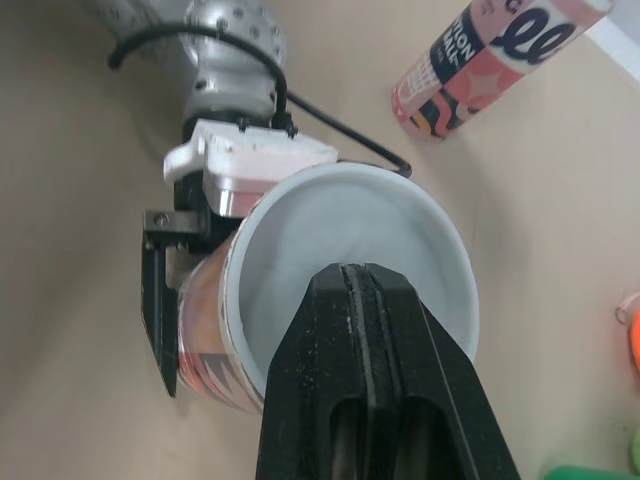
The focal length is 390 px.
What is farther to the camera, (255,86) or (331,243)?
(255,86)

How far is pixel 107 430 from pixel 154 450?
2.3cm

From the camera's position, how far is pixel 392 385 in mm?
60

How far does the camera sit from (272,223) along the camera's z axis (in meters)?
0.10

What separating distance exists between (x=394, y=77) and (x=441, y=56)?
0.07 metres

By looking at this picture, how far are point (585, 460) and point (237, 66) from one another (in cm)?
36.3

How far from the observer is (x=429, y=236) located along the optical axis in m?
0.11

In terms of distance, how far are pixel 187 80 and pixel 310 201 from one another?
13.9 centimetres

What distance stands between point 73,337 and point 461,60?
0.28m

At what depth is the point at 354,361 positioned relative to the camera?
0.200 feet

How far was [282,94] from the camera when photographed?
213mm

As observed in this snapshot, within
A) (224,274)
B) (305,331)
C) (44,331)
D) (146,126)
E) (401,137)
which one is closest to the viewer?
(305,331)

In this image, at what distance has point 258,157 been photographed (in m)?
0.15

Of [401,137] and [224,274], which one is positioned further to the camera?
[401,137]

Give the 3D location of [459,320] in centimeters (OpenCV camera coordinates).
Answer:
(3.6, 2.2, 10.5)

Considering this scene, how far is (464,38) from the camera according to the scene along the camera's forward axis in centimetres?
26.2

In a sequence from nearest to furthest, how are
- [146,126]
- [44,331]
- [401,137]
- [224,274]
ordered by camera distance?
[224,274] → [44,331] → [146,126] → [401,137]

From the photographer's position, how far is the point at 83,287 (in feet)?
0.62

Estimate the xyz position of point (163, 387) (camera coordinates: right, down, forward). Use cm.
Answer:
(-7.9, 7.3, 19.2)

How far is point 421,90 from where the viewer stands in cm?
30.0

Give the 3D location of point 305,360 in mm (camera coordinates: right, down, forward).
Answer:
(-3, 20, 64)

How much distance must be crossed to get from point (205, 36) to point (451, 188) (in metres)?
0.22

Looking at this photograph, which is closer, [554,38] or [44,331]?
[44,331]
